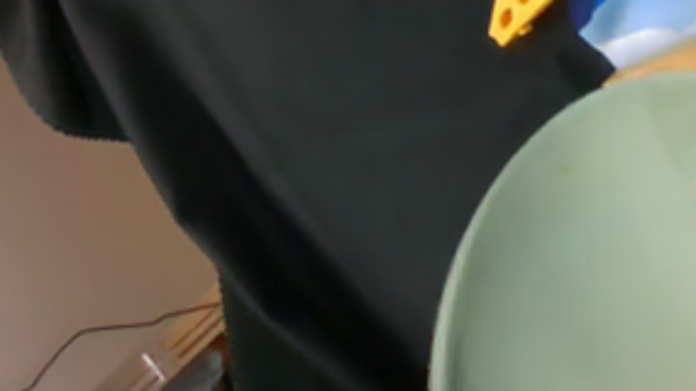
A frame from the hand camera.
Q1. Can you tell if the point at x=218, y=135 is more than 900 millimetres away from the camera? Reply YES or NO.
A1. NO.

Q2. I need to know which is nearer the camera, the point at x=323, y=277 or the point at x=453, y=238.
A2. The point at x=453, y=238.

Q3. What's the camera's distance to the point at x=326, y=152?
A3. 603 millimetres.

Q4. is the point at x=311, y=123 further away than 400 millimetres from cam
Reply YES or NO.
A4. YES.

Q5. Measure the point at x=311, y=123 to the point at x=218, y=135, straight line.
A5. 93 millimetres.

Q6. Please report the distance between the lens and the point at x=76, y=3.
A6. 639 millimetres.

